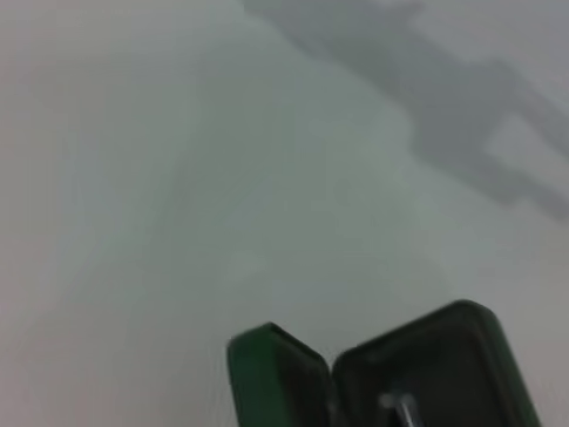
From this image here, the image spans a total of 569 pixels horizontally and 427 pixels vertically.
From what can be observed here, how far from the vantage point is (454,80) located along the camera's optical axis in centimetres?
40.7

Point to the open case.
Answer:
(264, 415)

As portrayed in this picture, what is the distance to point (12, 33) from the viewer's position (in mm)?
333

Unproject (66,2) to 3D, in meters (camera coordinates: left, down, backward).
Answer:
(0.107, -0.103, -0.353)

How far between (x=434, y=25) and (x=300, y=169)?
0.153m

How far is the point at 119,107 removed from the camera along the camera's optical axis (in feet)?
1.076

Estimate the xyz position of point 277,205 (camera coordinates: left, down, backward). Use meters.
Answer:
(0.003, -0.003, -0.323)

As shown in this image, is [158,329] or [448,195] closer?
[158,329]

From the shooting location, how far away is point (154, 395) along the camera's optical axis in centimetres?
26.1

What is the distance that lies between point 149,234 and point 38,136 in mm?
65

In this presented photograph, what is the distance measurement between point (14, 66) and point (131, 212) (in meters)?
0.090

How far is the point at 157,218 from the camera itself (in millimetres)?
302

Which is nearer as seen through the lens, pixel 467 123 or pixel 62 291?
pixel 62 291

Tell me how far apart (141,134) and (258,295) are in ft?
0.304

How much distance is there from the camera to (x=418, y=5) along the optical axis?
43.4cm

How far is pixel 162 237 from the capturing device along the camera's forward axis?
298mm

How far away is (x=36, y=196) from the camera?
29.2cm
